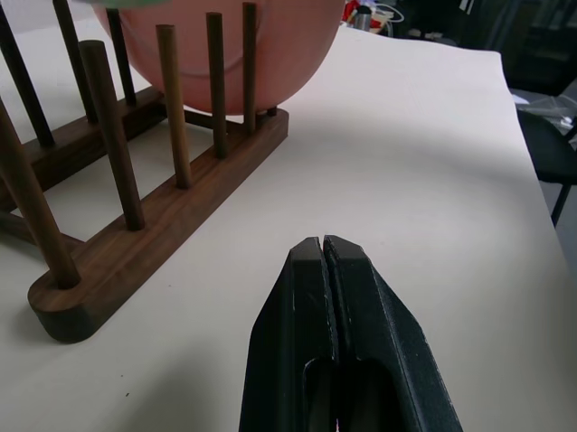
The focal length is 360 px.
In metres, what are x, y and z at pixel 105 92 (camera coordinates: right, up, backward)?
(-0.065, 0.044, -0.126)

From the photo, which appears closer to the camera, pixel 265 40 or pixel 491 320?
pixel 491 320

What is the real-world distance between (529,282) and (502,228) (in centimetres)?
4.4

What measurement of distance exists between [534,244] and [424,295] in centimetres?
9.3

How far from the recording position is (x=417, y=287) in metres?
0.173

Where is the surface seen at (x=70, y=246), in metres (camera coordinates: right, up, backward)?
(-0.098, -0.014, -0.159)

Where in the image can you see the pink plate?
(226, 36)

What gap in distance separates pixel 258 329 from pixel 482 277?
15.4 centimetres

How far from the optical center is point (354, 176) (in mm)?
247

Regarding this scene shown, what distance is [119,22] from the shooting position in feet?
0.797

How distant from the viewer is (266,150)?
25.2cm

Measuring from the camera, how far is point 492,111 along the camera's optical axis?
1.221 feet

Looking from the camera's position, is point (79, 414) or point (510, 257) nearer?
point (79, 414)

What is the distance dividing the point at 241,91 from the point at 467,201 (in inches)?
6.66

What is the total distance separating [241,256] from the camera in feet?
0.592

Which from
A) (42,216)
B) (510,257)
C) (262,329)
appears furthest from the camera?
(510,257)

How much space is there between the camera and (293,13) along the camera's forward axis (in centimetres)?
20.0

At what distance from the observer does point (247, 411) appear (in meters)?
0.057
